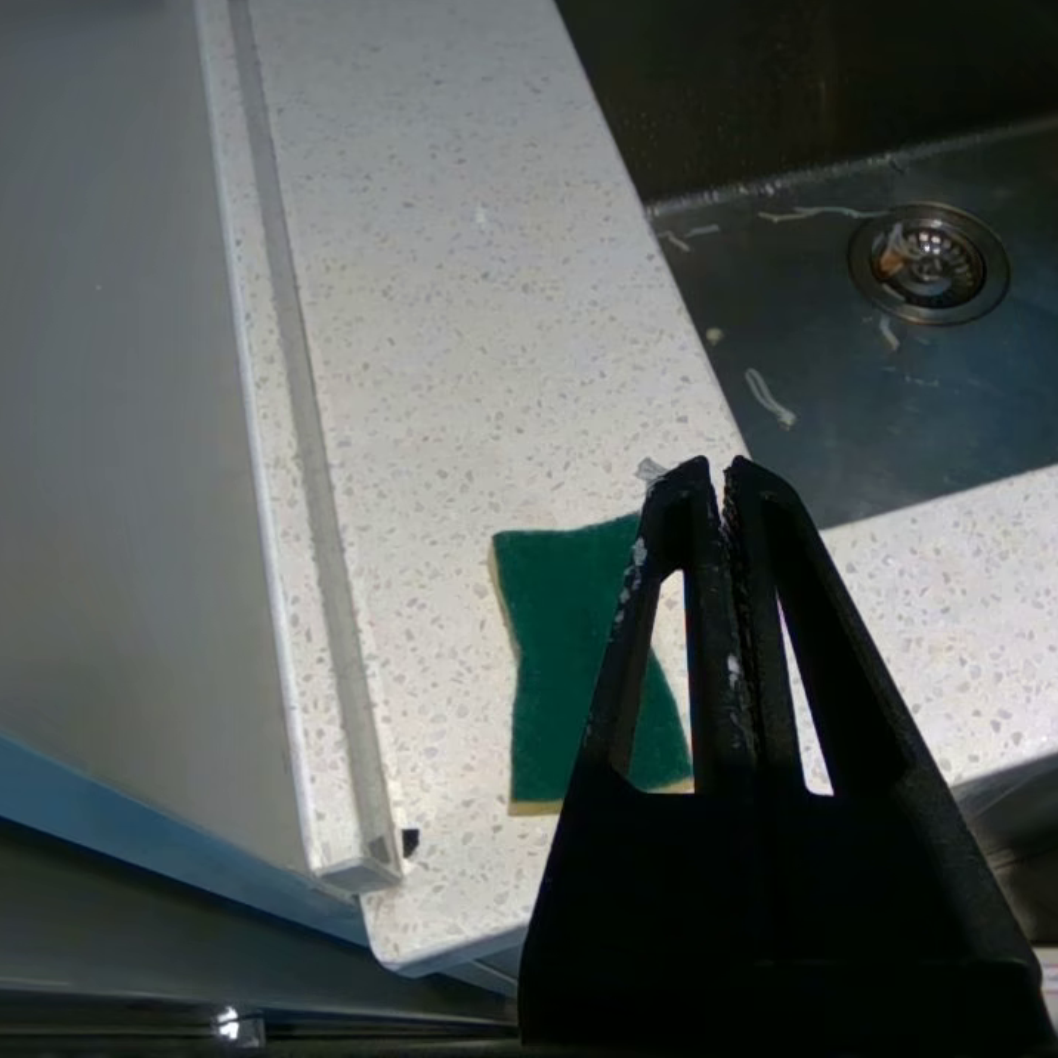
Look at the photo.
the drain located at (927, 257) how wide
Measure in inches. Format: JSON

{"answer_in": 4.6}

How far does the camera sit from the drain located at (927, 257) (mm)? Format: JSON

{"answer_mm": 723}

